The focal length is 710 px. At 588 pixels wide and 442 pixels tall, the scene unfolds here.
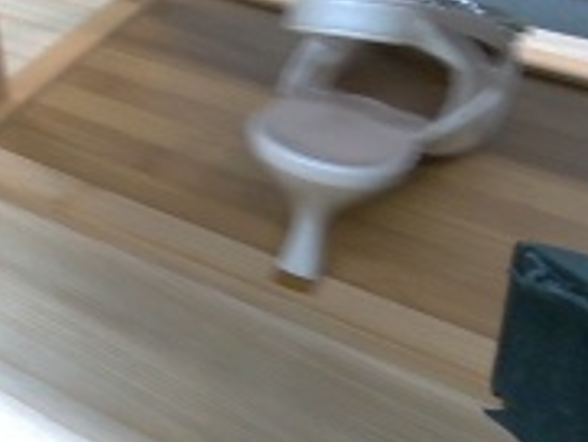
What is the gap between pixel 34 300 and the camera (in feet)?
0.856

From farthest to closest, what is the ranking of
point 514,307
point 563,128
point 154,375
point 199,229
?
point 563,128 → point 199,229 → point 154,375 → point 514,307

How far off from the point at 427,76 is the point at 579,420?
1.049 ft

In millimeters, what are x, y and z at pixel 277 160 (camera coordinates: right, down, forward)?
(-6, -18, 215)

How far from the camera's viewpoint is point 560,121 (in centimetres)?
37.3

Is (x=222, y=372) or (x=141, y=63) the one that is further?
(x=141, y=63)

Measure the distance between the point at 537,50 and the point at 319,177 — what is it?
247 millimetres

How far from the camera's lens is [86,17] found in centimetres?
41.4

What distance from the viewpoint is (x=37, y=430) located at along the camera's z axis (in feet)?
0.732

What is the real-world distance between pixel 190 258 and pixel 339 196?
77mm

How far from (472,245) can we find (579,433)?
22.2cm

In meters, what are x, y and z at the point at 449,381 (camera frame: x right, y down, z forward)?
(0.052, 0.056, 0.256)

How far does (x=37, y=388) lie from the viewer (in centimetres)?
23.4

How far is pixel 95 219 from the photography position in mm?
283

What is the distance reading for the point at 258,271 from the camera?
0.274 metres

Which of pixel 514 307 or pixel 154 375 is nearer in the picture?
pixel 514 307

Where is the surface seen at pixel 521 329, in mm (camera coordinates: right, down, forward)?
(28, 14, 94)

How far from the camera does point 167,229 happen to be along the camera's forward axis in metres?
0.283

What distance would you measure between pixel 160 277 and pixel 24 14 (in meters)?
0.230

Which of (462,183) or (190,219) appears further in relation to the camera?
(462,183)

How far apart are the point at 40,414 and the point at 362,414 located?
0.109 metres

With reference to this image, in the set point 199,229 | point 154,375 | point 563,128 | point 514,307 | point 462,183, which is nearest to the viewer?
point 514,307

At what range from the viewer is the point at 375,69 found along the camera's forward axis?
390 millimetres
